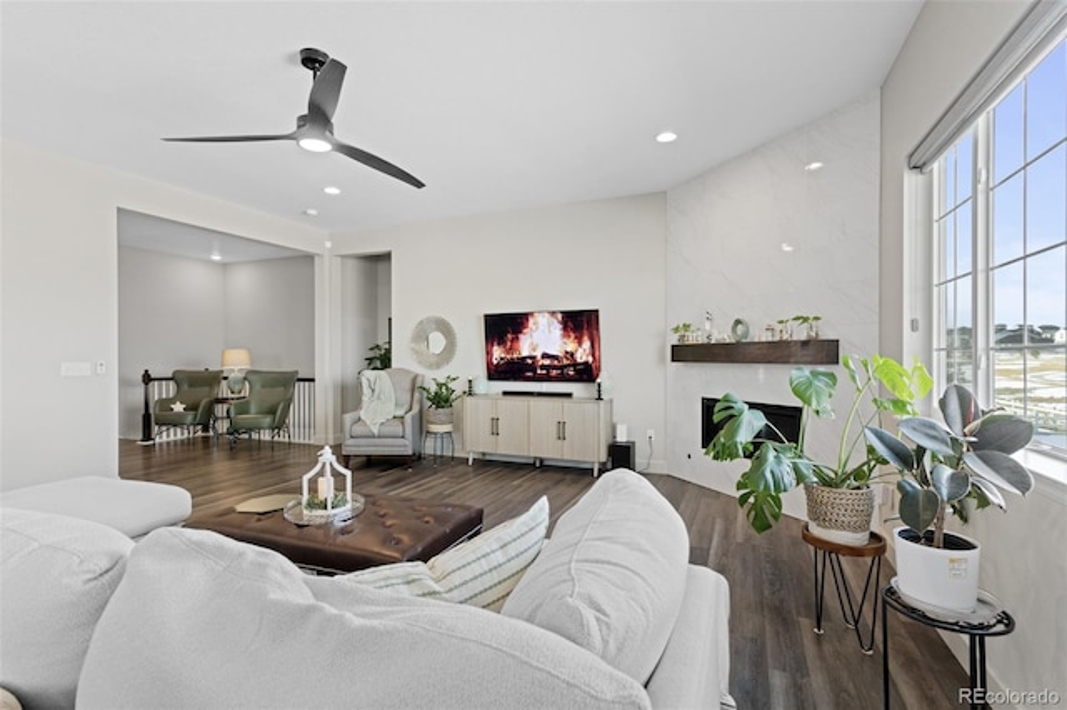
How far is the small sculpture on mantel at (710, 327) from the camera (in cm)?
437.1
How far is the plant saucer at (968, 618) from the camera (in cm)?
137.5
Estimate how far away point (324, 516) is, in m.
2.41
